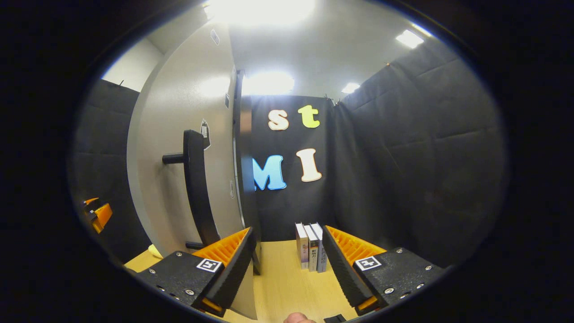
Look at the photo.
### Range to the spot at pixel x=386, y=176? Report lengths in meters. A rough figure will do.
~0.71 meters.

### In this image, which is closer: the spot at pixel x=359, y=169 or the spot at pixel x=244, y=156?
The spot at pixel x=244, y=156.

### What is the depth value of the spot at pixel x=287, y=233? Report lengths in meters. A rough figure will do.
~0.91 meters.

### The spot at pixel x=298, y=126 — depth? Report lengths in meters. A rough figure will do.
~1.23 meters.

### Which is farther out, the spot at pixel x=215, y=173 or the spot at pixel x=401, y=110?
The spot at pixel x=401, y=110.

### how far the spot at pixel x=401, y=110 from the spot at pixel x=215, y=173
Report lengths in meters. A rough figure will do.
~0.94 meters.

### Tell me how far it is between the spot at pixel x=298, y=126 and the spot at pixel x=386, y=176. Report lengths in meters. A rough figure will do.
~0.86 meters.

